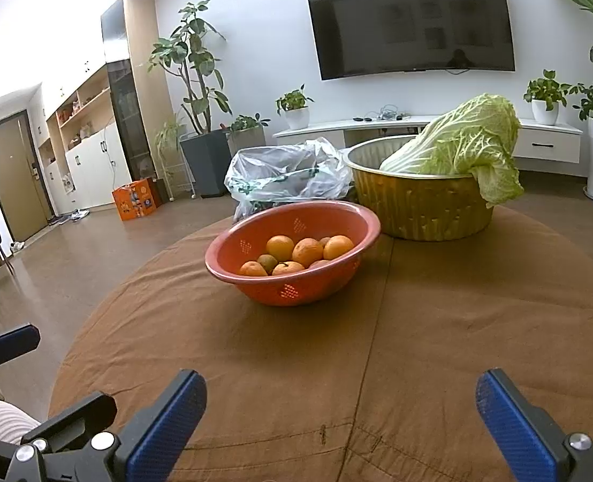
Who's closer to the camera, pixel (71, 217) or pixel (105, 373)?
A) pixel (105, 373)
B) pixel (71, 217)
A) pixel (105, 373)
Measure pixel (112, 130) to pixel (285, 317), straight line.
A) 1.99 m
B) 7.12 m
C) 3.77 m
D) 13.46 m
C) 3.77 m
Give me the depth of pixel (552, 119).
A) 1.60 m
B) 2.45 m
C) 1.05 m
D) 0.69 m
A) 1.60 m
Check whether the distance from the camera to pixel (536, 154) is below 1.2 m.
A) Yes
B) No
B) No
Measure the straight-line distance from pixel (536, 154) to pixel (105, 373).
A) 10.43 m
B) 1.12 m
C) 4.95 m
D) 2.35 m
D) 2.35 m
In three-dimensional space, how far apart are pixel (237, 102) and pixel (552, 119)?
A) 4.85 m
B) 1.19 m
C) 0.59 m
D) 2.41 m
D) 2.41 m
